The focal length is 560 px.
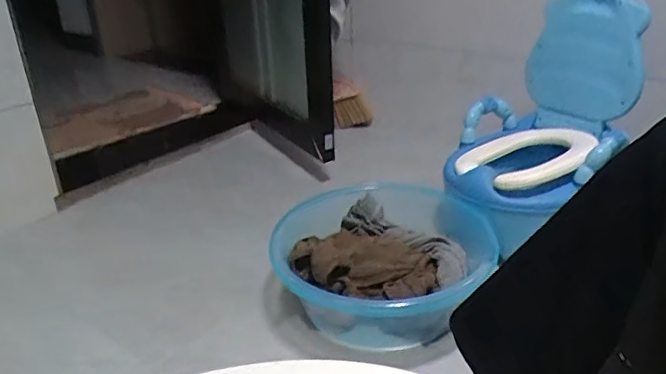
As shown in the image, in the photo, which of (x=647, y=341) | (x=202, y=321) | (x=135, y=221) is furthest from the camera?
(x=135, y=221)

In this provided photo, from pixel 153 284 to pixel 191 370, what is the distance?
0.857 ft

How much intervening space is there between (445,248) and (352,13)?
73.7cm

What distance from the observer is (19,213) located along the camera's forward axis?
4.653 ft

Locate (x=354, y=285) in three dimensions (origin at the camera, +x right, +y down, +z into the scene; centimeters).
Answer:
(3.6, 16.3, 92.5)

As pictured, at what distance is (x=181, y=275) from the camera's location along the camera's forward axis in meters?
1.12

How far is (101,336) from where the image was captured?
0.94 meters

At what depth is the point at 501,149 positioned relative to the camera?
44.98 inches

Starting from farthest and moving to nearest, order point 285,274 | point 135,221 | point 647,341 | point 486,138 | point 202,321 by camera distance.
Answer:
point 135,221 → point 486,138 → point 202,321 → point 285,274 → point 647,341

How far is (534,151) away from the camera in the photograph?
1093 millimetres

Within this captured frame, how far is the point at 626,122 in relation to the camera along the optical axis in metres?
1.13

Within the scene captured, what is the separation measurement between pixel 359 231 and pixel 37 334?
1.940ft

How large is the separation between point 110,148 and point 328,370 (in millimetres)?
1260

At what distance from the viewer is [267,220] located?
4.384 feet

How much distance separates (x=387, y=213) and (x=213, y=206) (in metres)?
0.46

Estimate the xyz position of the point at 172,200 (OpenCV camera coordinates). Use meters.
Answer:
(-0.394, 0.033, 1.373)

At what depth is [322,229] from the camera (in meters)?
1.02

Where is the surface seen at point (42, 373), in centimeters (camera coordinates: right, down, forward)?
(-45.2, 29.0, 87.1)

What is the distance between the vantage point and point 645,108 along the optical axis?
3.786ft

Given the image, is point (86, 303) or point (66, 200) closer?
point (86, 303)

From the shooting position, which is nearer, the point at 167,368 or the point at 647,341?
the point at 647,341

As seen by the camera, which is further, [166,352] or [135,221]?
[135,221]

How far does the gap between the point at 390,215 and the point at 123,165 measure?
37.12 inches
